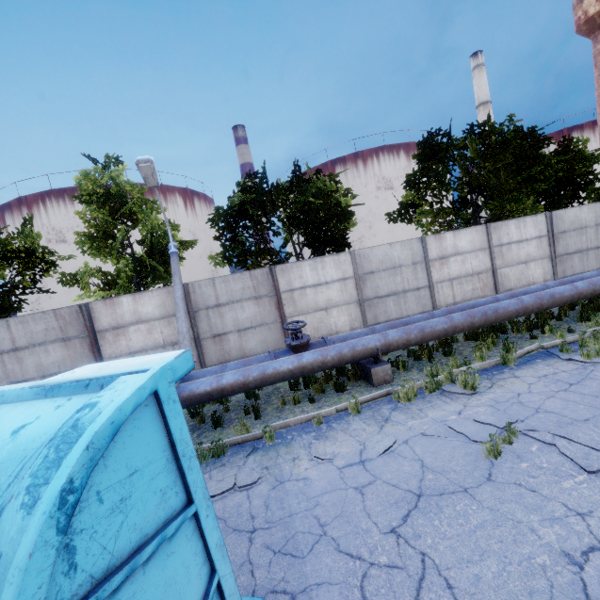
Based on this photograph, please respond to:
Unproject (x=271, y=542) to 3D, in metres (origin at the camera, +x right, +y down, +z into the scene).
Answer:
(-0.36, 3.11, 3.88)

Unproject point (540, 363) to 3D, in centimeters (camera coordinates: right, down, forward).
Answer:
(587, 154, 736)

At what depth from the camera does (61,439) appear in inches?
68.0

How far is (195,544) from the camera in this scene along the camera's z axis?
7.50 feet

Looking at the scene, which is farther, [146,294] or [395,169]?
[395,169]

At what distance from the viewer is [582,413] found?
517cm

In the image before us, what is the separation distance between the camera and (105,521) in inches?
65.3

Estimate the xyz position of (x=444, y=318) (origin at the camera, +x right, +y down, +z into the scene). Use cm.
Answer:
(403, 52, 842)

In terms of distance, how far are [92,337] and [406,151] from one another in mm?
85589

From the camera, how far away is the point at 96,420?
5.72ft

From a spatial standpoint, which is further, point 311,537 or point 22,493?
point 311,537

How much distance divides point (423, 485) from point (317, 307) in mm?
6838

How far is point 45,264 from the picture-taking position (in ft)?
41.3

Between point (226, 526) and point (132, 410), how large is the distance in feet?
11.4

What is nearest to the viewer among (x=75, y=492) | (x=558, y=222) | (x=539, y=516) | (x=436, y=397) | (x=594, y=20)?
(x=75, y=492)

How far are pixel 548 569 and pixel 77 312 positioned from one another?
1109cm

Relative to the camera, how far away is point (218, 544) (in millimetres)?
2490

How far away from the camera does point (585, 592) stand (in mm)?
2700

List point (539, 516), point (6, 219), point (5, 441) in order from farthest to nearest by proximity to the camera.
point (6, 219)
point (539, 516)
point (5, 441)

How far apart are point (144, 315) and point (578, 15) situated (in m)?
89.4

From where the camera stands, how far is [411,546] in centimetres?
345

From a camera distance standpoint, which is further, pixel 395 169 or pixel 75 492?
pixel 395 169

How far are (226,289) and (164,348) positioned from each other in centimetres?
270
